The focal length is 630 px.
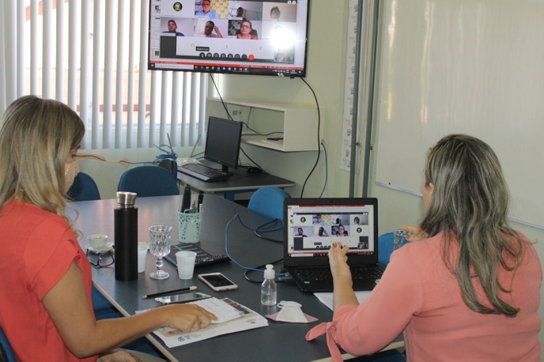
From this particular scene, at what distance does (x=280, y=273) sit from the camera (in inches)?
90.9

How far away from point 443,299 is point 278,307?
0.60m

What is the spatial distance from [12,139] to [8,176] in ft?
0.32

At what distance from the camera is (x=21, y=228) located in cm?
159

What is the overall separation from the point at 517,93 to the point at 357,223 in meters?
1.11

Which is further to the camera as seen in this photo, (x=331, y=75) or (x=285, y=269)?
(x=331, y=75)

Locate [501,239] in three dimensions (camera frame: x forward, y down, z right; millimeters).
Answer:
(1631, 151, 587)

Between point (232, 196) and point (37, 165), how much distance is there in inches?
111

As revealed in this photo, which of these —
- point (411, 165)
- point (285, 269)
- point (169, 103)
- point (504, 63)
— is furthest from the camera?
point (169, 103)

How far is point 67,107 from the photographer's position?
1712mm

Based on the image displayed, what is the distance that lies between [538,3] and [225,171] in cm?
249

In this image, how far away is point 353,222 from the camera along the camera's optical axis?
7.82ft

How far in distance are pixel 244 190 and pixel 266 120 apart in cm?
80

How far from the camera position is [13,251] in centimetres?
157

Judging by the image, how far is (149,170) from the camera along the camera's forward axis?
4004 millimetres

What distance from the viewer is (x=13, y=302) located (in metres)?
1.61

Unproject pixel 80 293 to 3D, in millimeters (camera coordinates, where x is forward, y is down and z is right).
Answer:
(1577, 282, -480)

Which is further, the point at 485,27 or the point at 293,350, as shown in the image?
the point at 485,27

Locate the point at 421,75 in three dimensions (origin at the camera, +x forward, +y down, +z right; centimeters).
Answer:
(344, -57, 81)

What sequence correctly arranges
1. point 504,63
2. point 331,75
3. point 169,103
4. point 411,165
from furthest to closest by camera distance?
1. point 169,103
2. point 331,75
3. point 411,165
4. point 504,63

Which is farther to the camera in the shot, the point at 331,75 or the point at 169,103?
the point at 169,103

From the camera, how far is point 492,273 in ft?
5.22

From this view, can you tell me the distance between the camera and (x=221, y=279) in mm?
2215
